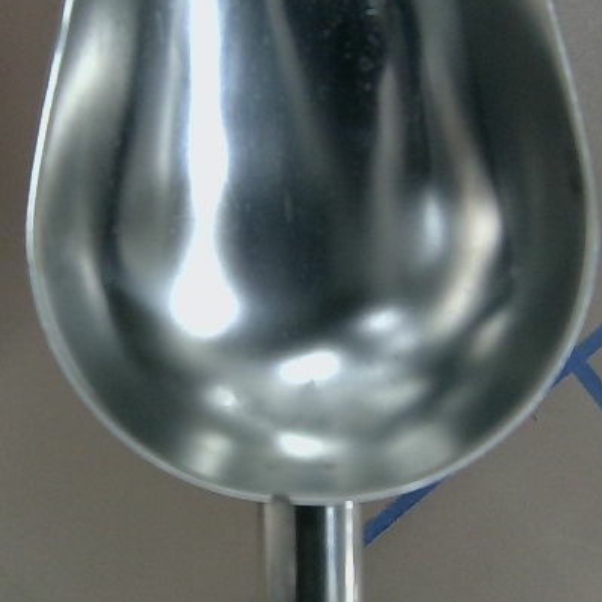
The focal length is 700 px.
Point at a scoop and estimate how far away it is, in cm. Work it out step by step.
Location: (313, 221)
Opposite edges: (35, 297), (587, 297)
Size in the image = 587 − 35 = 552 px
Real size ≈ 11.9 cm
Depth = focal length × real size / size in the image = 700 × 11.9 / 552 = 15.1 cm
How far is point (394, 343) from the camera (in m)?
0.146
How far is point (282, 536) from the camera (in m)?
0.126
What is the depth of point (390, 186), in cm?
15.0
